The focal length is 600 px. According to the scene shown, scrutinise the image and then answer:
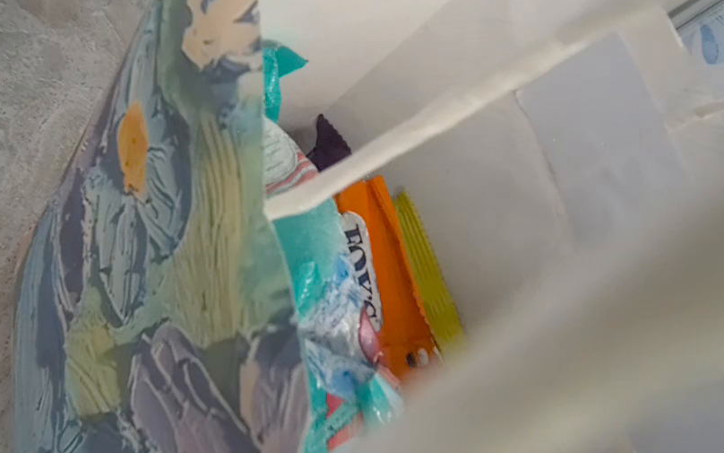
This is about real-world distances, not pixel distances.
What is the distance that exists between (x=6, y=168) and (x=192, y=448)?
0.275 meters

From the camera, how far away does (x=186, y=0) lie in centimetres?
11.9

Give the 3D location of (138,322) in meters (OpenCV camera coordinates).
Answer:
(-0.050, 0.019, 0.129)

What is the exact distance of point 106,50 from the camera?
1.228 ft

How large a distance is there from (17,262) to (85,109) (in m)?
0.100

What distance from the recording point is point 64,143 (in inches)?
13.31

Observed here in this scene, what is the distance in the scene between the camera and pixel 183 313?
114 mm

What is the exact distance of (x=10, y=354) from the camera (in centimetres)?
28.9

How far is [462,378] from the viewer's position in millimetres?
97

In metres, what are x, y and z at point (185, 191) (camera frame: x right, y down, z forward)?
(-0.035, -0.007, 0.114)

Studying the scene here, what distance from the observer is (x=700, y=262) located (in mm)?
110

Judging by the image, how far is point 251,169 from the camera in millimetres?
99

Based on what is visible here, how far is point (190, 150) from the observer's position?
0.113m

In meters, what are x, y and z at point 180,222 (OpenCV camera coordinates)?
(-0.036, -0.001, 0.116)
